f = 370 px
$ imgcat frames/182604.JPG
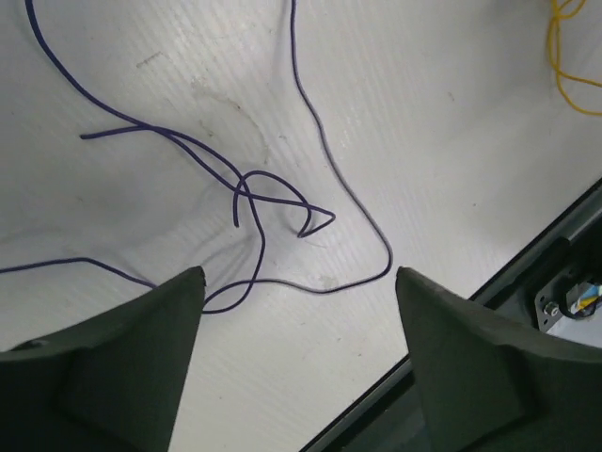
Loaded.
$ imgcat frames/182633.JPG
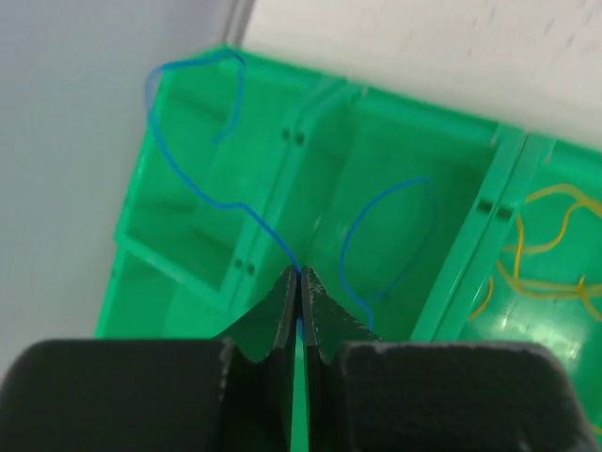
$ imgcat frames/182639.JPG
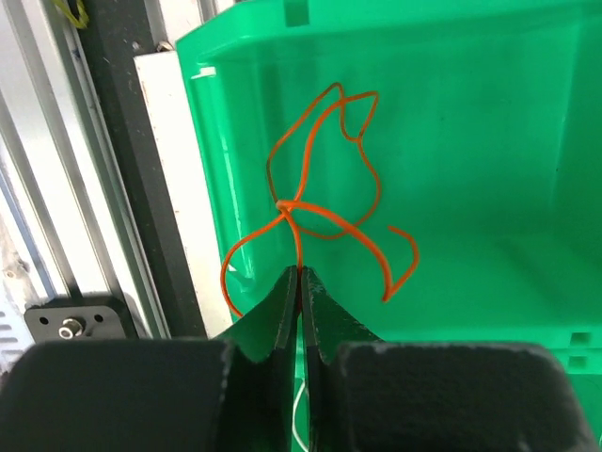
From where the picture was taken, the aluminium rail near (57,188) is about 21.5cm away.
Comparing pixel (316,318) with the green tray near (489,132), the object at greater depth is the green tray near (489,132).
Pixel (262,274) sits 17.6cm from the camera.
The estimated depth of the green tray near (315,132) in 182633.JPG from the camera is 22.7cm.
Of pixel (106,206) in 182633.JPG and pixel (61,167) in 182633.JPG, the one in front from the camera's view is pixel (61,167) in 182633.JPG.
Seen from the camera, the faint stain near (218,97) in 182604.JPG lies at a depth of 15.3cm.
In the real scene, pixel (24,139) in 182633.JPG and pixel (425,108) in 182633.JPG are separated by 29.1cm, point to point.
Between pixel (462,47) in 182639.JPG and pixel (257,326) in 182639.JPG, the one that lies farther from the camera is pixel (462,47) in 182639.JPG.
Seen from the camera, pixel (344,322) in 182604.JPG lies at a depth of 24.5cm.
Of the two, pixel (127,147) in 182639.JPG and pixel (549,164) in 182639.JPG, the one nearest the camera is pixel (549,164) in 182639.JPG.
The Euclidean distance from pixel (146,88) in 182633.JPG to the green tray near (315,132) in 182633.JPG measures 20.9cm.
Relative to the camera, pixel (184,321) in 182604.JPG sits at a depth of 12.5cm.
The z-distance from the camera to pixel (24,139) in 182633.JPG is 27.5cm.
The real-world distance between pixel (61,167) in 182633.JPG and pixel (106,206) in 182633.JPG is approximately 6.2cm.
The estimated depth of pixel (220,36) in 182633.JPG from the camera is 36.1cm.
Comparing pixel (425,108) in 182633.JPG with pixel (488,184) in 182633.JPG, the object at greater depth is pixel (425,108) in 182633.JPG.
